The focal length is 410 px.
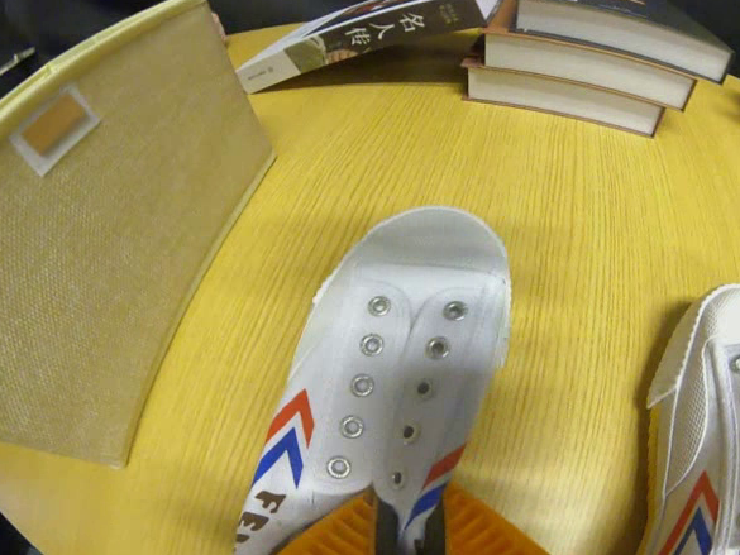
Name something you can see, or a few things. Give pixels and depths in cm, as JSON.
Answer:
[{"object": "beige fabric storage box", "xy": [61, 256], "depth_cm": 14.9}, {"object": "round wooden table", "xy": [582, 220], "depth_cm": 23.4}, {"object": "leaning book", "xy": [364, 29], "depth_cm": 29.0}]

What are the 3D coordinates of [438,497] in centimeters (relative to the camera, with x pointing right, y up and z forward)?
(2.1, -8.4, 11.9)

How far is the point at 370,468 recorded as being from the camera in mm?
133

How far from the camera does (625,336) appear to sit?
0.185 meters

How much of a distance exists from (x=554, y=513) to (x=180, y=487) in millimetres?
193

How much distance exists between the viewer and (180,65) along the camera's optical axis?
0.186 meters

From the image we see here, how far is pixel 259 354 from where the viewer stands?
8.69 inches

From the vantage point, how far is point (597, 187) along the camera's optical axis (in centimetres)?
25.0

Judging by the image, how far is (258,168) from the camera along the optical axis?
0.967ft

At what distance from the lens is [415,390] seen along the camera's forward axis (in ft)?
0.472

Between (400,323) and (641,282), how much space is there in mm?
151

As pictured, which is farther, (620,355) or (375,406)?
(620,355)

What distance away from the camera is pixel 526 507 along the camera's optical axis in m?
0.147

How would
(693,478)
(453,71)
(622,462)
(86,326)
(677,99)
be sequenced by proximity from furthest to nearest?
(453,71) > (677,99) > (86,326) > (622,462) > (693,478)

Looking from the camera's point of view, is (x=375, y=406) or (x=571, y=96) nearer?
(x=375, y=406)

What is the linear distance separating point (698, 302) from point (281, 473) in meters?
0.202

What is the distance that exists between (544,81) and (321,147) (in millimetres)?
190

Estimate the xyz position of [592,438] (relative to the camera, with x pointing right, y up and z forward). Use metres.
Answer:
(0.103, -0.084, 0.159)
